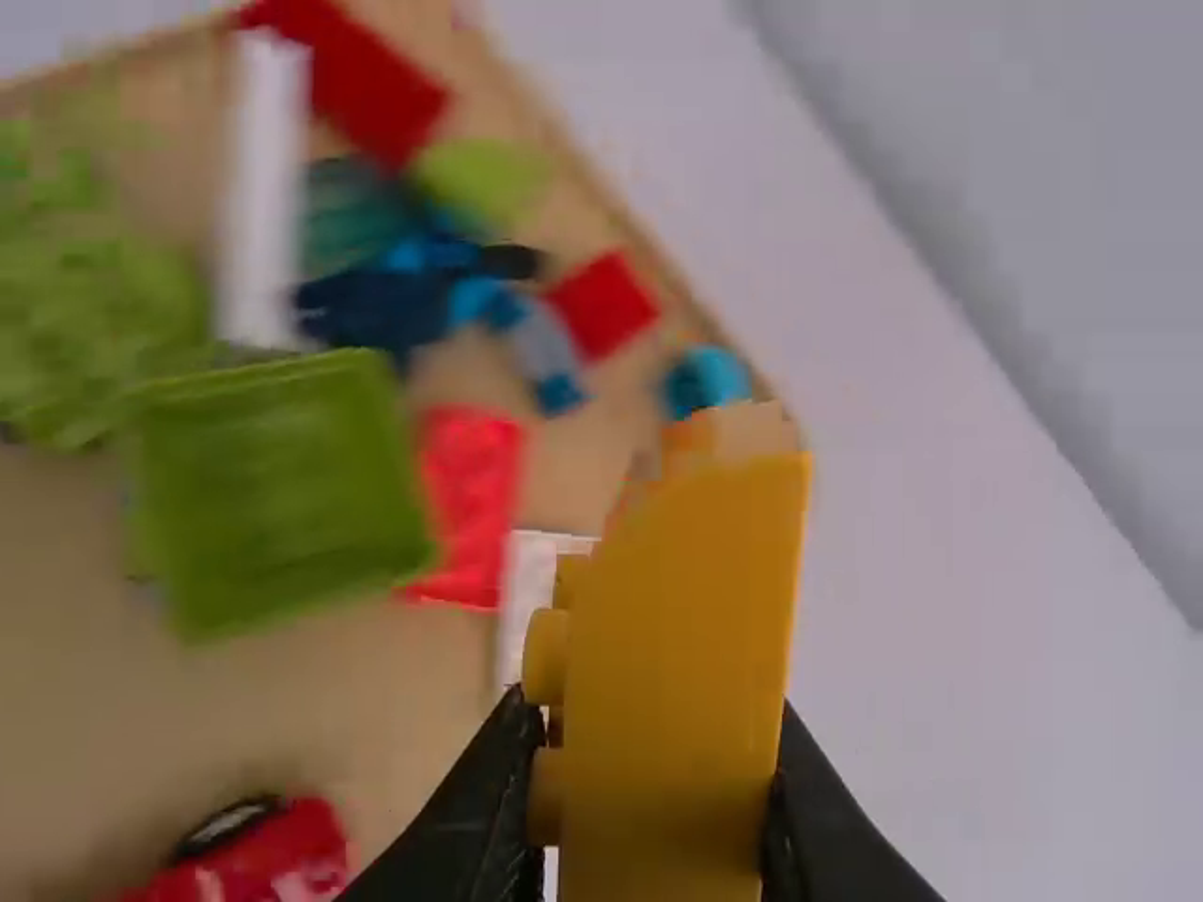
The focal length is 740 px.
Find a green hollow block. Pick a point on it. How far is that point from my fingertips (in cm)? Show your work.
Where the fingertips would meet: at (621, 724), depth: about 9.5 cm
Green hollow block: at (277, 502), depth: about 19.4 cm
Forward = object depth - fingertip depth = 19.4 - 9.5 = 9.9 cm
Right of the fingertips: about -9.1 cm
Down from the fingertips: about -2.3 cm
Distance = sqrt(forward^2 + right^2 + down^2) = sqrt(9.9^2 + (-9.1)^2 + (-2.3)^2) = 13.6 cm
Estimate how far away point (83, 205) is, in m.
0.196
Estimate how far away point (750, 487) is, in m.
0.065
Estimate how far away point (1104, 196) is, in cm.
33.8
